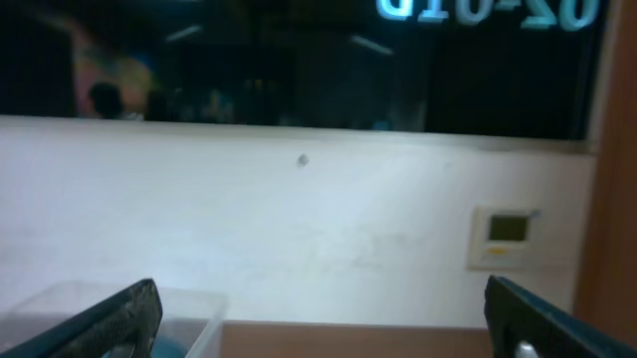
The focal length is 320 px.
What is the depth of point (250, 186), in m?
0.616
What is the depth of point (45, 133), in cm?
59.9
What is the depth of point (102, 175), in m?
0.609
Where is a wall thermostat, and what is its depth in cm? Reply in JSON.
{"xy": [503, 225], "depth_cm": 62.0}
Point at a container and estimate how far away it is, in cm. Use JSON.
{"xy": [191, 327], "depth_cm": 49.0}
